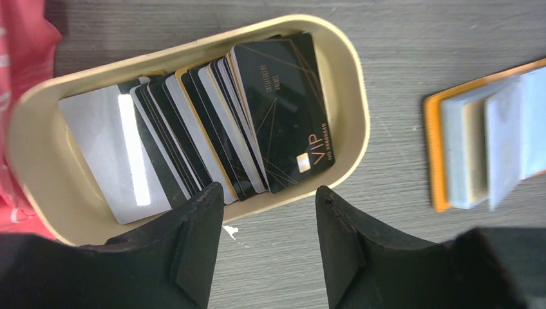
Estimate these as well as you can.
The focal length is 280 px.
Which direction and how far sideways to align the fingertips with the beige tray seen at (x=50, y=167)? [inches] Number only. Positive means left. +4.9
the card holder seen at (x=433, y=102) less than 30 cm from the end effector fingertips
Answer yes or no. yes
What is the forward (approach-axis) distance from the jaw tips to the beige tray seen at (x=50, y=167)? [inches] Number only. 0.5
